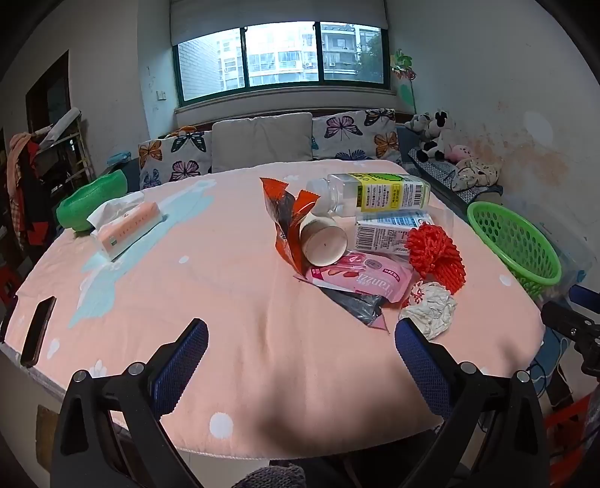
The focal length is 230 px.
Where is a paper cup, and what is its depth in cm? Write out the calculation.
Position in the image: (322, 240)
Opposite edges: (304, 257), (339, 226)
Span in the image = sqrt((339 - 304)^2 + (257 - 226)^2) = 47 px
Real span ≈ 5.3 cm
Depth = focal length * real span / span in the image = 230 * 5.3 / 47 = 25.9 cm
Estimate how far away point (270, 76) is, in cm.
167.4
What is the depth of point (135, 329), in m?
0.223
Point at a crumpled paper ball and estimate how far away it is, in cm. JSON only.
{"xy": [428, 305], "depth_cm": 18.7}
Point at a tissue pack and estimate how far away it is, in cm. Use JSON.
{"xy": [125, 229], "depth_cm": 36.7}
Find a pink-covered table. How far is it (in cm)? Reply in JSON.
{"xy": [231, 301], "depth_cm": 26.0}
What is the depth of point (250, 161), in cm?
119.6
